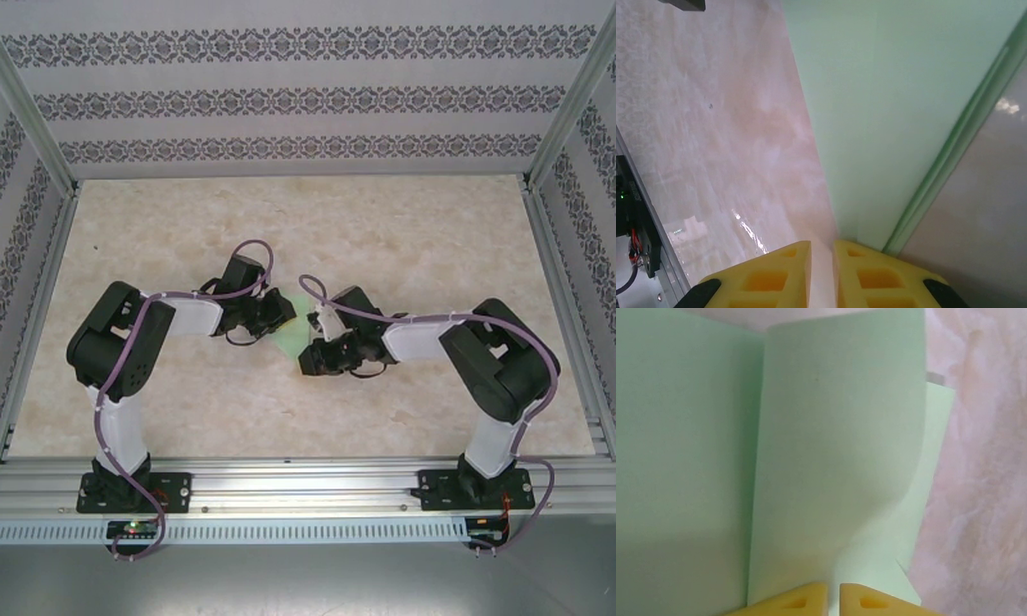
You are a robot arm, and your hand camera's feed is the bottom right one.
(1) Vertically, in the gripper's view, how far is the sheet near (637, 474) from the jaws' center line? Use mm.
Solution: Should be 45 millimetres up.
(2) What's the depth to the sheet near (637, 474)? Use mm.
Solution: Its depth is about 55 millimetres.
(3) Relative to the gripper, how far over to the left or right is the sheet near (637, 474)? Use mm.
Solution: It comes to 28 millimetres to the left.
